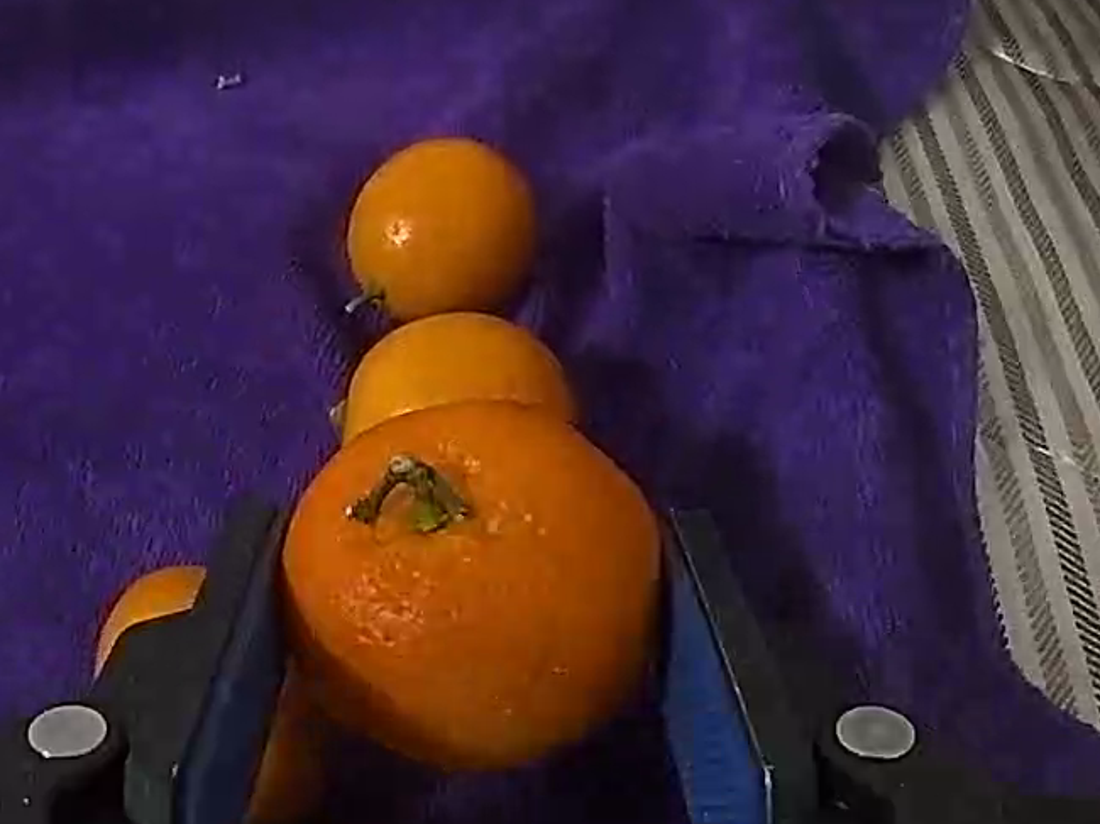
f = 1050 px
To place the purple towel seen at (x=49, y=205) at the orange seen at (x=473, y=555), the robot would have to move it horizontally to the right in the image.
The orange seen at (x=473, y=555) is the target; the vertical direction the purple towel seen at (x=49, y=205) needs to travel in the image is down.
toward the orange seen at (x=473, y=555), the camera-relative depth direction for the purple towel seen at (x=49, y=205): closer
